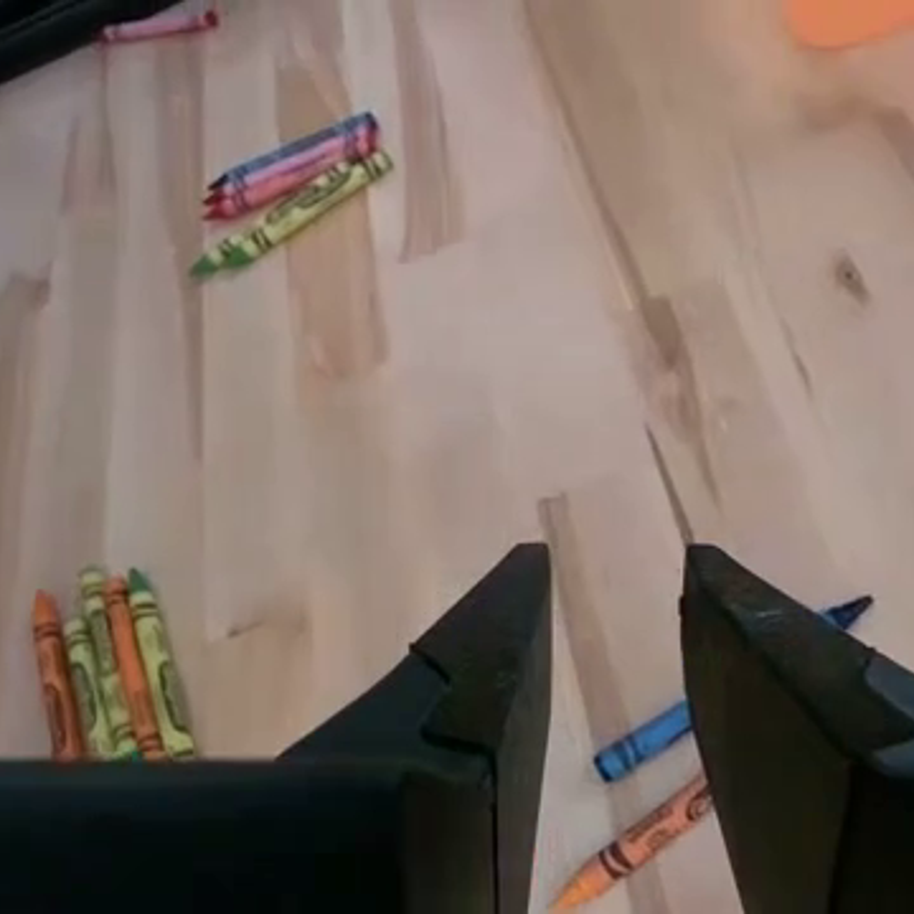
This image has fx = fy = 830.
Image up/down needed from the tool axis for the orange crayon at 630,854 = Down.
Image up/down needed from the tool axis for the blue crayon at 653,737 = Down.
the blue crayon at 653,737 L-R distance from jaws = 1.8 centimeters to the right.
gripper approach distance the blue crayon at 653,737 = 9.6 centimeters.
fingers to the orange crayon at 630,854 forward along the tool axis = 7.5 centimeters.
